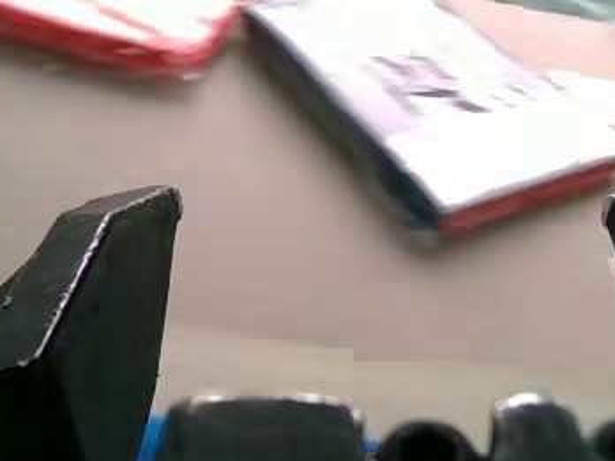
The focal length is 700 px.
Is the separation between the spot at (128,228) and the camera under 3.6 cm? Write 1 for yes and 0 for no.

0

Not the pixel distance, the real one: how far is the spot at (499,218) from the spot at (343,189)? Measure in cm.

The distance of the spot at (499,218) from the spot at (343,189) is about 8.0 cm.

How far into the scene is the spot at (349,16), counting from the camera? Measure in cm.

The range from the camera to the spot at (349,16) is 45.9 cm.

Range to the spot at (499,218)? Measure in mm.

In this image, the depth of the spot at (499,218) is roughly 347 mm.

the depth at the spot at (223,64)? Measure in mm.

From where the picture was taken, the spot at (223,64) is about 427 mm away.

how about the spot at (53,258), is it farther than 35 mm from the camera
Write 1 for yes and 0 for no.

1

